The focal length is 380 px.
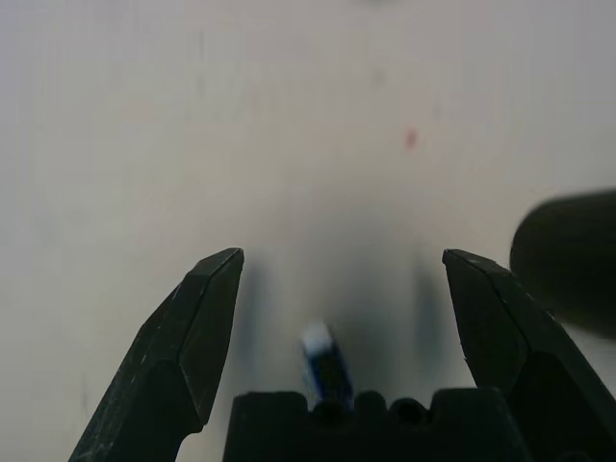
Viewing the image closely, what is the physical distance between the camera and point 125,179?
139 millimetres

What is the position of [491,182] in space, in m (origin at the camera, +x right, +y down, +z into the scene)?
(0.086, -0.022, 0.176)

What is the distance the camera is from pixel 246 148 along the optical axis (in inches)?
5.88

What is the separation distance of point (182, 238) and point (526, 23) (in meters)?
0.186

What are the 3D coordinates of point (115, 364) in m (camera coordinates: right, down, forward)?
(-0.071, 0.050, 0.139)

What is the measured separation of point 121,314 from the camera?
0.139 meters

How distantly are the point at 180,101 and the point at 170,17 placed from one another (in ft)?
0.104

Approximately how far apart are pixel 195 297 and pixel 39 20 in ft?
0.393

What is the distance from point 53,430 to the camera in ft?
0.440

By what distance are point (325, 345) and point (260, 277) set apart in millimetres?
40

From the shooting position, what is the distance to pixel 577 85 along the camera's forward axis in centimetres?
18.6

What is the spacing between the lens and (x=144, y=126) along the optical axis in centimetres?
14.0

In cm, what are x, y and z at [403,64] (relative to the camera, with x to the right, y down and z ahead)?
(4.3, -7.2, 16.5)

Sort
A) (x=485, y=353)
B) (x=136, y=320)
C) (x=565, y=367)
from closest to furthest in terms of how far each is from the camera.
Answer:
(x=565, y=367)
(x=485, y=353)
(x=136, y=320)

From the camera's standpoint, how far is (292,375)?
154mm

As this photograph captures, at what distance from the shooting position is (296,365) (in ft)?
0.509

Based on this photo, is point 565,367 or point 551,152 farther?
point 551,152

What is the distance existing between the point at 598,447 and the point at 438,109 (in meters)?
0.140

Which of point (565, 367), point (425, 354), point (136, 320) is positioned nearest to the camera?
point (565, 367)

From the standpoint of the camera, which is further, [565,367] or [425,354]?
[425,354]

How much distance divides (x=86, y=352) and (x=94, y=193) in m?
0.058

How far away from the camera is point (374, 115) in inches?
6.37

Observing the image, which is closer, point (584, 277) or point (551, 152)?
point (584, 277)
